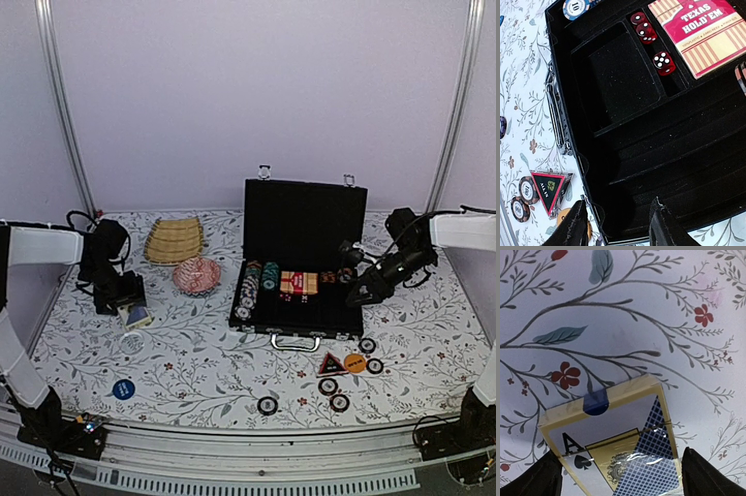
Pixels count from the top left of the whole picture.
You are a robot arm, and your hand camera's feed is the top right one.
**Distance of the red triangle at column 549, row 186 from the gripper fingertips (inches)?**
5.4 inches in a straight line.

